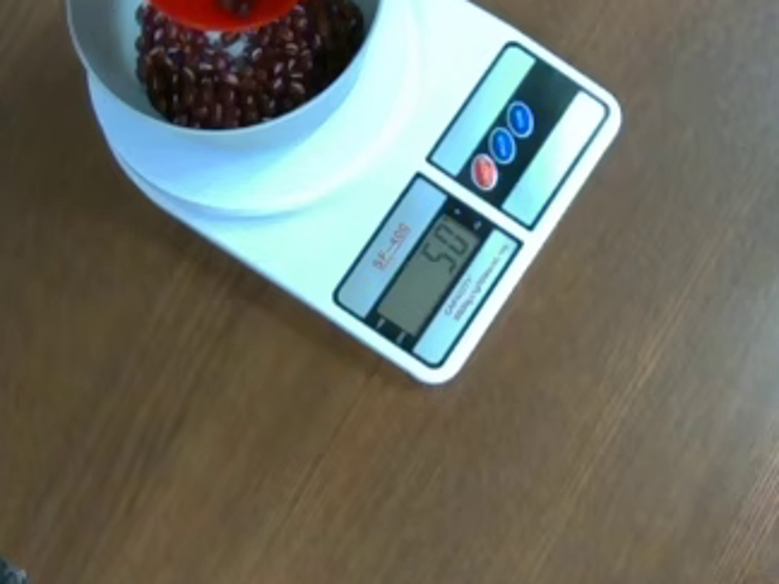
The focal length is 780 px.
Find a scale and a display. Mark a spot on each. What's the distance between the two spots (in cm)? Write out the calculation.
Scale: at (390, 215), depth ≈ 33.8 cm
Display: at (448, 248), depth ≈ 33.8 cm
Offset across the image ≈ 2.9 cm
Depth offset = 33.8 - 33.8 = 0.0 cm
Straight-line distance = √(offset across the image² + depth offset²) = √(2.9² + 0.0²) = 2.9 cm
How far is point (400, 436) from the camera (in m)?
0.345
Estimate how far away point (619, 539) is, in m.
0.334
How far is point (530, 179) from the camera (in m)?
0.343
